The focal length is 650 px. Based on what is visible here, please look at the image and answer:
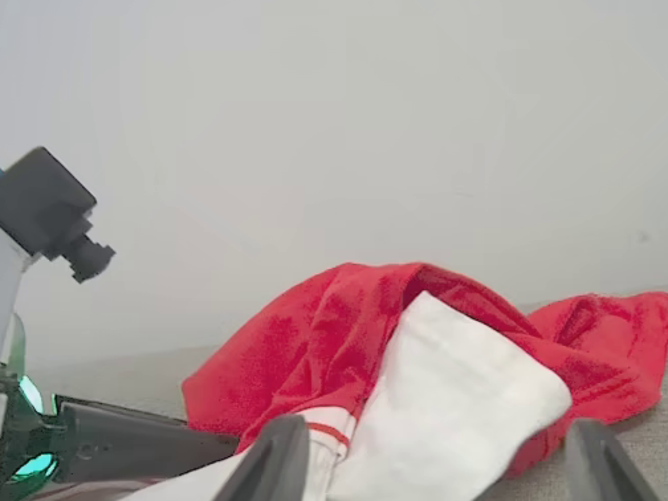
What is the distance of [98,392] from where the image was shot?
0.434 m

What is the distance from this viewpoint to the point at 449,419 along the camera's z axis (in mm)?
211

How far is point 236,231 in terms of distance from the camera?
0.672 m

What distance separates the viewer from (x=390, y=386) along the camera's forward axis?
23.3 cm

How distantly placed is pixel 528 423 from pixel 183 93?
0.513 meters

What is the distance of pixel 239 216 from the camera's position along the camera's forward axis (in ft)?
2.184

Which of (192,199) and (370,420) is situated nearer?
(370,420)

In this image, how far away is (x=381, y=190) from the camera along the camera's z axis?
0.616m

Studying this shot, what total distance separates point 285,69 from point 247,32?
1.63 inches

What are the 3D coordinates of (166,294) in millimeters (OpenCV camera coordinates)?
(-175, 49, 722)

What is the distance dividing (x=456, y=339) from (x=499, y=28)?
0.387 meters

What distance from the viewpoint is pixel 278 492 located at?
0.087 m

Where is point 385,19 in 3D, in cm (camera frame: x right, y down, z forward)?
(4.4, -18.4, 56.6)

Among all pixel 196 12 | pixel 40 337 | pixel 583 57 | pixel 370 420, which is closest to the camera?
pixel 370 420

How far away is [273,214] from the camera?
2.147 ft

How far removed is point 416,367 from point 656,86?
0.410m

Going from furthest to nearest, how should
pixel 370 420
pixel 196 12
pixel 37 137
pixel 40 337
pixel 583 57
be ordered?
pixel 40 337, pixel 37 137, pixel 196 12, pixel 583 57, pixel 370 420

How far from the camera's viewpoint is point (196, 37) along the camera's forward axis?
0.614 metres

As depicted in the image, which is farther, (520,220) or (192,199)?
(192,199)

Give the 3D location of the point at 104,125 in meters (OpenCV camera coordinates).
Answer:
(-0.209, -0.112, 0.668)

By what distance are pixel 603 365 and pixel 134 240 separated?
1.838 ft

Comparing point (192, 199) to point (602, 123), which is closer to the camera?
point (602, 123)

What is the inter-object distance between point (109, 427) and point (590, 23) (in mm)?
463
